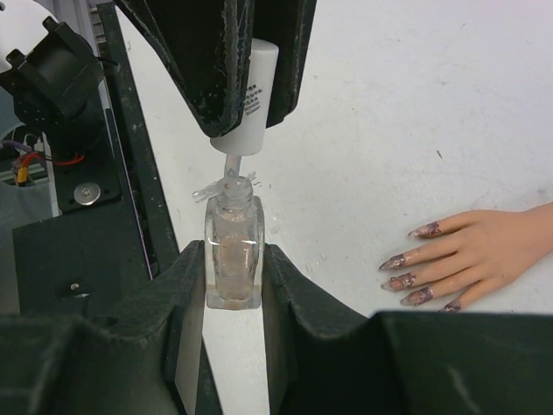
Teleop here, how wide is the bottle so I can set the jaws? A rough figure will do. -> Approx. 2 centimeters
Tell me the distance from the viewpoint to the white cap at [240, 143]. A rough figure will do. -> Approx. 11 centimeters
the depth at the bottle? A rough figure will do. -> Approx. 12 centimeters
